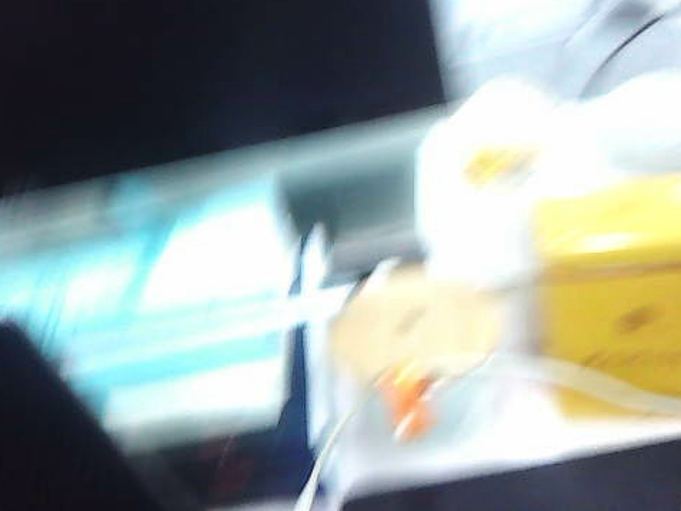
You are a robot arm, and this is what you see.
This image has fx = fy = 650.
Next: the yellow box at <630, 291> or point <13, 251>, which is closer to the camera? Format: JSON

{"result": "yellow box at <630, 291>"}

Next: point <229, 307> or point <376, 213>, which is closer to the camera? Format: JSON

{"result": "point <229, 307>"}

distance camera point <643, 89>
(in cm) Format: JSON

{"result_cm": 41.4}

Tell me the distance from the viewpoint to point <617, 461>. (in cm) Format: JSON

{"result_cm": 36.9}

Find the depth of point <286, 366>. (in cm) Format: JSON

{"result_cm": 39.4}

